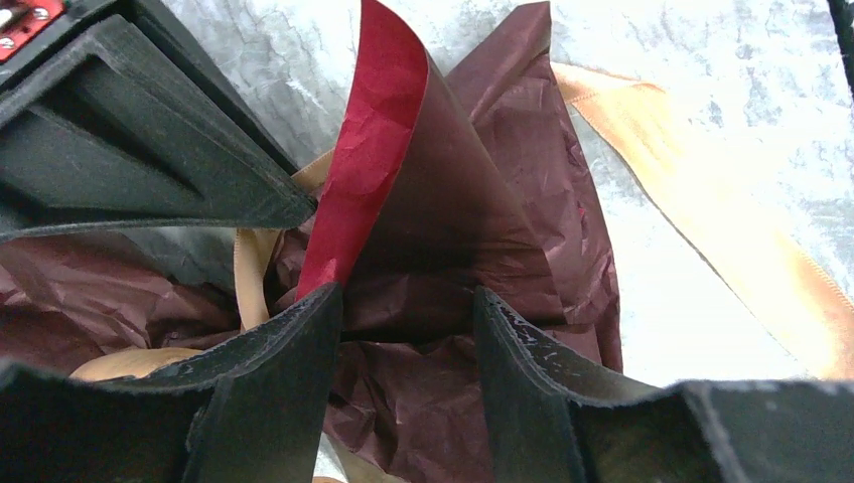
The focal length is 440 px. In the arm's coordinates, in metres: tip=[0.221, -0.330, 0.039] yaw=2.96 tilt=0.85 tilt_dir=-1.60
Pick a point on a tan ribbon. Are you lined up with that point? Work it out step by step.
Tan ribbon: pixel (784, 287)
Spot straight below the gripper: (408, 295)
Offset right in the image ≈ 0.134 m
Offset up in the image ≈ 0.002 m
Image right, in the arm's axes = (cos(yaw), sin(yaw)) = (cos(2.96), sin(2.96)) = (-0.984, 0.181)
Image up, in the arm's axes = (-sin(yaw), cos(yaw)) = (-0.181, -0.984)
Move = offset right × image right + offset up × image up = 0.134 × (-0.984, 0.181) + 0.002 × (-0.181, -0.984) = (-0.132, 0.022) m
Target = tip + move = (0.221, -0.330) + (-0.132, 0.022) = (0.089, -0.308) m
Distance to move = √((-0.132)² + 0.022²) = 0.134 m
Lined up (within 0.02 m)? 0.134 ≥ 0.02, so no
